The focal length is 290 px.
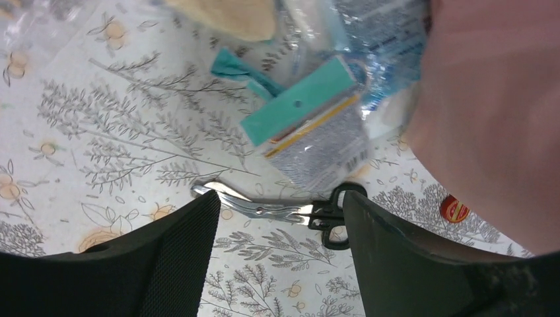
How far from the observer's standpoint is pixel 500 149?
115 millimetres

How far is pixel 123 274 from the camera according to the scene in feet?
0.203

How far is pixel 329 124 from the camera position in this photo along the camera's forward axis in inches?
7.29

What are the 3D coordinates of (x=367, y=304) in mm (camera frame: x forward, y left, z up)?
(112, -33, -56)

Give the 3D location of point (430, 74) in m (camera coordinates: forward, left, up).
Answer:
(0.174, -0.091, 0.053)

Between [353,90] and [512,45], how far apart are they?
8.3 cm

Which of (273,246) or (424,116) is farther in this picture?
(273,246)

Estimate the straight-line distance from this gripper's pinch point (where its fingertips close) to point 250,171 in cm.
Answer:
7.9

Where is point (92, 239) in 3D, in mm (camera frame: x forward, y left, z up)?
(217, 146, -60)

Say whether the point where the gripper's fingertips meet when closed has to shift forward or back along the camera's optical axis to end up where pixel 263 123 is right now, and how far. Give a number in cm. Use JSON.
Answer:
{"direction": "forward", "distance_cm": 2.9}

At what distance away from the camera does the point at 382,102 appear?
206mm

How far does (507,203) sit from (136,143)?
8.63 inches

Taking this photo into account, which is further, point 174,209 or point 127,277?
point 174,209

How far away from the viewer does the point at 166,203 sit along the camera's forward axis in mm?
220

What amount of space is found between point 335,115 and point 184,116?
107mm

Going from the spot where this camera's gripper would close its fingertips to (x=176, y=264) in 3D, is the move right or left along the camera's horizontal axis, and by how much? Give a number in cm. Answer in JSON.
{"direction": "left", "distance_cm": 3.3}

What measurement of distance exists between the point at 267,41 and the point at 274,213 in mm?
131

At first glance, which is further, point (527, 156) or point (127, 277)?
point (527, 156)

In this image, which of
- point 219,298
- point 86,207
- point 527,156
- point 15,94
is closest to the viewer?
point 527,156

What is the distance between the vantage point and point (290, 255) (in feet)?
0.824

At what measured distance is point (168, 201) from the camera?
0.220 m

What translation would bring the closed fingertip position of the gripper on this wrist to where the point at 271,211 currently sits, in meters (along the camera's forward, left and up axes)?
(0.084, 0.009, -0.022)

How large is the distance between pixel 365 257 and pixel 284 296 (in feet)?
0.575

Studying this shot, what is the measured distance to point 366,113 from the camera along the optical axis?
0.201 m

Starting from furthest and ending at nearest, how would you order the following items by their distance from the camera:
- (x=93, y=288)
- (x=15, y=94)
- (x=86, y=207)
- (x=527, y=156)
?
(x=86, y=207) → (x=15, y=94) → (x=527, y=156) → (x=93, y=288)

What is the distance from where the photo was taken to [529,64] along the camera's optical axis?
4.02 inches
